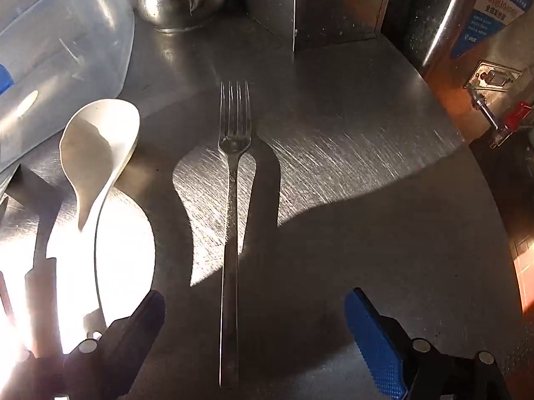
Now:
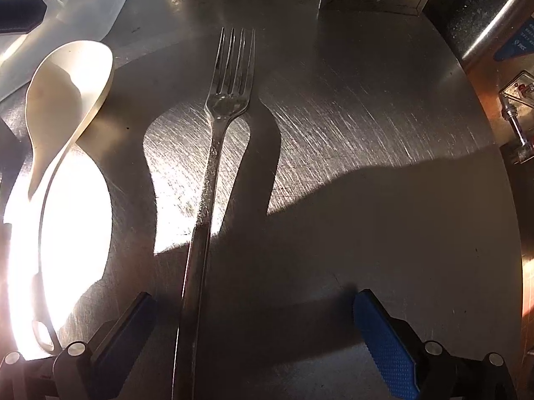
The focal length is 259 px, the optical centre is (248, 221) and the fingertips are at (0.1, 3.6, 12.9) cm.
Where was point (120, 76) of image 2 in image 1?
[144, 127]
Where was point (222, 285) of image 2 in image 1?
[252, 282]
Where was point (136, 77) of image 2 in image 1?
[157, 127]
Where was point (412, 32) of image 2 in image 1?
[373, 55]
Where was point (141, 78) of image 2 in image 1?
[162, 128]
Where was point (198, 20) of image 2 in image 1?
[197, 74]
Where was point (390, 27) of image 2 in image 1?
[354, 55]
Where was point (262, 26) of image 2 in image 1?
[250, 73]
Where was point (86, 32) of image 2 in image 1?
[103, 88]
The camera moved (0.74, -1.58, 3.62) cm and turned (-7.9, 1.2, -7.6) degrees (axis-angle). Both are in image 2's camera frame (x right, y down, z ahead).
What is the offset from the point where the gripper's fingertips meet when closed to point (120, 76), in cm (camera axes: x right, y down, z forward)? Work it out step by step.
In image 1: (144, 127)
Lens distortion: too large to triangulate
Depth: about 13.6 cm
Right of the camera: about -8.5 cm
Down from the camera: about -9.6 cm
Offset = (right, down, depth) - fingertips = (-8.5, -9.6, 13.6) - (0.1, 3.6, 12.9) = (-8.6, -13.2, 0.7) cm
Between the fingers? no
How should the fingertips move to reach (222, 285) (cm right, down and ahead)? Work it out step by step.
In image 1: (252, 282)
Lens distortion: small
With the camera's turn undone = (252, 282) rotated by (7.9, -1.2, 7.6) degrees = (241, 245)
Parallax in y = 245 - 285 = -40 px
Pixels from centre = 245 - 221 = 24 px
Depth = (focal length * move down - pixels from centre * move ahead) / parallax = (259 * (-1.58) - 24 * 3.62) / (-40) = (-409.22 - 86.88) / (-40) = -496.1 / (-40) = 12.4 cm
Right of the camera = (x - centre x) * depth / focal length = (222 - 248) * 12.4 / 259 = -1.2 cm
Down from the camera = (y - centre y) * depth / focal length = (285 - 221) * 12.4 / 259 = 3.1 cm
Offset = (right, down, depth) - fingertips = (-1.2, 3.1, 12.4) - (0.1, 3.6, 12.9) = (-1.3, -0.5, -0.5) cm
Between the fingers? yes
